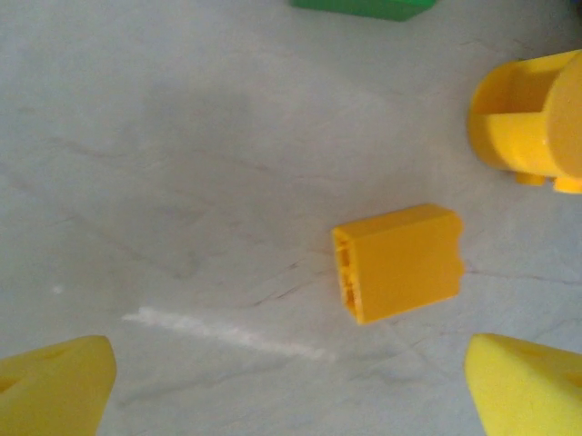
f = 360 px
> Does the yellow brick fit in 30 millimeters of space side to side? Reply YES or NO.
NO
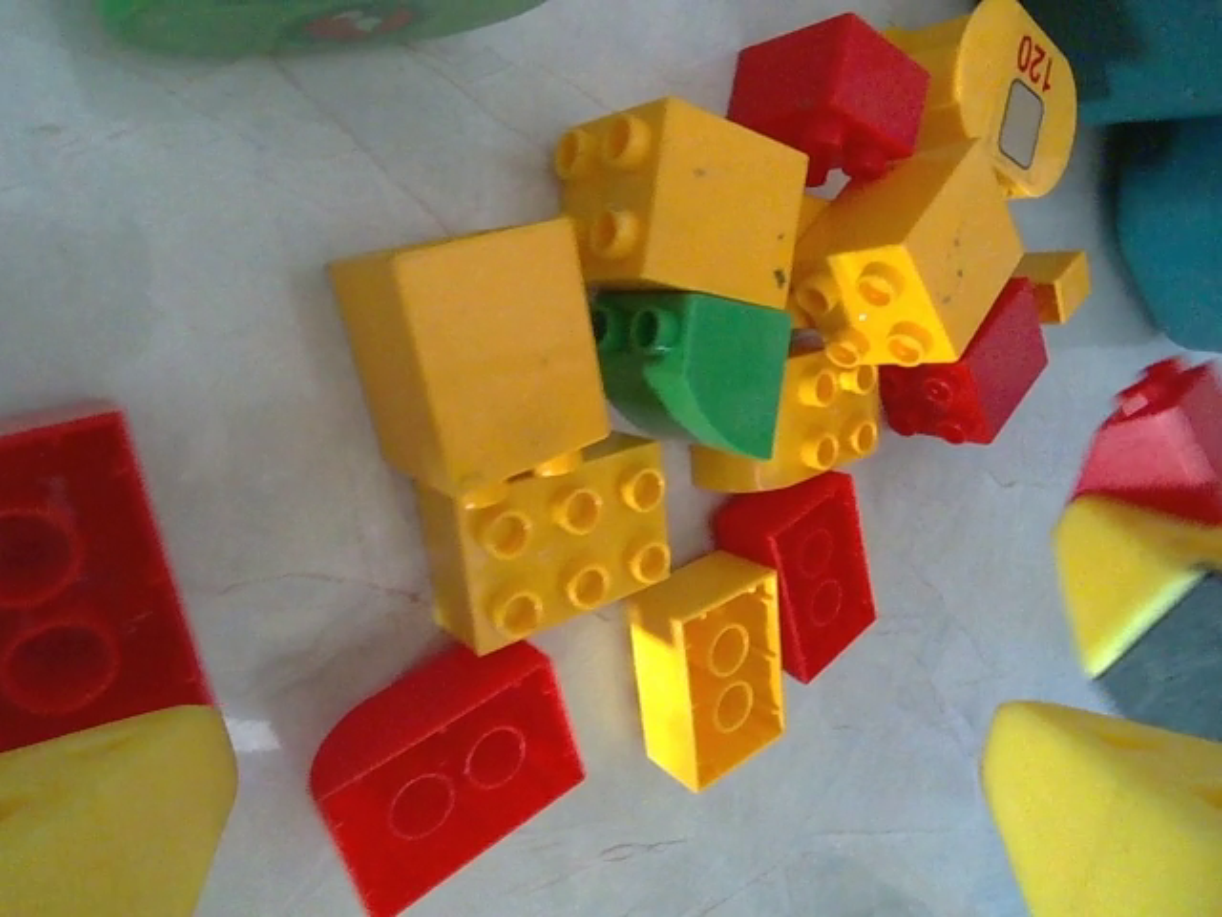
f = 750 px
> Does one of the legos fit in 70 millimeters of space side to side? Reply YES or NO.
YES
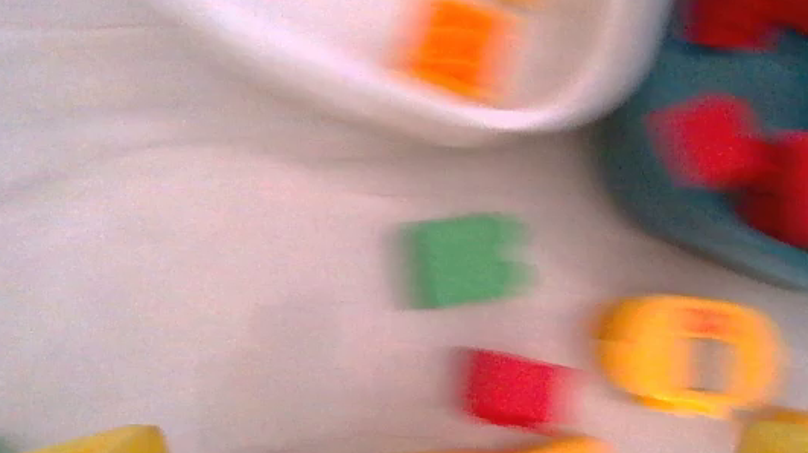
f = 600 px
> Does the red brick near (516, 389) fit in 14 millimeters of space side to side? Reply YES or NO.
NO
